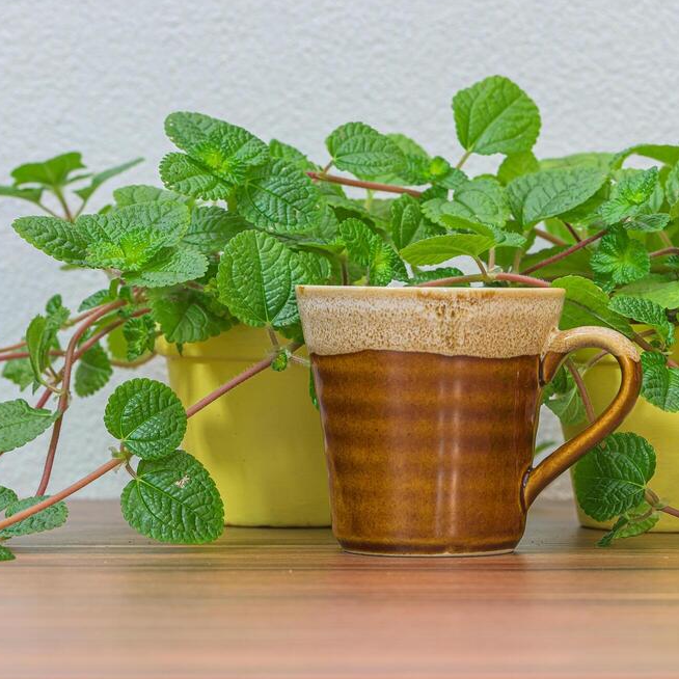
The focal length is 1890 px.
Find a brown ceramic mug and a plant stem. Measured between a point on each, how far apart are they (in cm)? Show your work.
Brown ceramic mug: at (442, 411), depth ≈ 61.2 cm
Plant stem: at (119, 460), depth ≈ 62.8 cm
Offset in the image plane ≈ 10.9 cm
Depth offset = 62.8 - 61.2 = 1.6 cm
Distance = √(offset in the image plane² + depth offset²) = √(10.9² + 1.6²) = 11.0 cm
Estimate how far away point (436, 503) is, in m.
0.615
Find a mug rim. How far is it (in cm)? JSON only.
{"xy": [429, 289], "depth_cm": 60.6}
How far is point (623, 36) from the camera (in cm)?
87.7
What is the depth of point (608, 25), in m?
0.877
